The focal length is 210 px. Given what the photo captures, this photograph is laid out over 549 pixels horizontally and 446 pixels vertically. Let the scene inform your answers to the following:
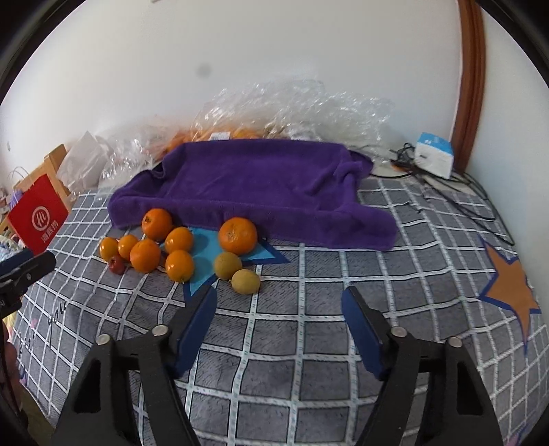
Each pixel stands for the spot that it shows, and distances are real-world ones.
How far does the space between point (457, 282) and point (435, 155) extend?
297 millimetres

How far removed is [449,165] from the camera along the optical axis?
30.7 cm

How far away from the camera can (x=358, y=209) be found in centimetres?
20.6

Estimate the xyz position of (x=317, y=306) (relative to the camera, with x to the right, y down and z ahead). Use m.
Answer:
(0.034, 0.064, 0.175)

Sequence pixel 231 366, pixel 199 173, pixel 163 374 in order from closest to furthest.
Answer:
pixel 163 374, pixel 231 366, pixel 199 173

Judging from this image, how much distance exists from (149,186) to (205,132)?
20.6 centimetres

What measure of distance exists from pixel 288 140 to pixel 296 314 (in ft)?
0.994

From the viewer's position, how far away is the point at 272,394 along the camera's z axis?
4.72 inches

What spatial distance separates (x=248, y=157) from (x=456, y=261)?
14.71 inches

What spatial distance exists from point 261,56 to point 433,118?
1.549 feet

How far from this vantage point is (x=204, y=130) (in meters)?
0.432

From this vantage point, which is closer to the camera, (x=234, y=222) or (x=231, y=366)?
(x=231, y=366)

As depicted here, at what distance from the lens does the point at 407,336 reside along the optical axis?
6.4 centimetres

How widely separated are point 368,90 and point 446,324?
0.506m

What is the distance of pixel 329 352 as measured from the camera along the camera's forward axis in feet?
0.470

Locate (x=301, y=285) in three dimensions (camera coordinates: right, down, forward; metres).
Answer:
(0.022, 0.049, 0.192)

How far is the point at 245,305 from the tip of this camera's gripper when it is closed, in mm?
64

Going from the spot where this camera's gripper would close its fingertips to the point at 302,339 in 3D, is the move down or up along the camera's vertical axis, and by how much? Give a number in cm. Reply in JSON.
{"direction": "down", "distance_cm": 4.8}

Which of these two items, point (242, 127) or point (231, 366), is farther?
point (242, 127)

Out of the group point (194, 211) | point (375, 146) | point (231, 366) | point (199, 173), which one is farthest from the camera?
point (375, 146)

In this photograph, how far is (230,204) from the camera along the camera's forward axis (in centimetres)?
22.4

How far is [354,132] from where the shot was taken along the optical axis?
403mm

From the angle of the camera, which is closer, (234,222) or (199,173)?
(234,222)

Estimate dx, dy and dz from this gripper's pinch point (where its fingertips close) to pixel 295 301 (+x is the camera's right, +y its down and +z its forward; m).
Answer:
(0.014, 0.024, 0.051)

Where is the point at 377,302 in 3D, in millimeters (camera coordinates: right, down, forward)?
(91, 63, 171)

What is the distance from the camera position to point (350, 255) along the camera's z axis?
0.698ft

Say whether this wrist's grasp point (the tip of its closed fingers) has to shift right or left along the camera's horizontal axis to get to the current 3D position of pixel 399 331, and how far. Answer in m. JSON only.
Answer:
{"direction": "right", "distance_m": 0.047}
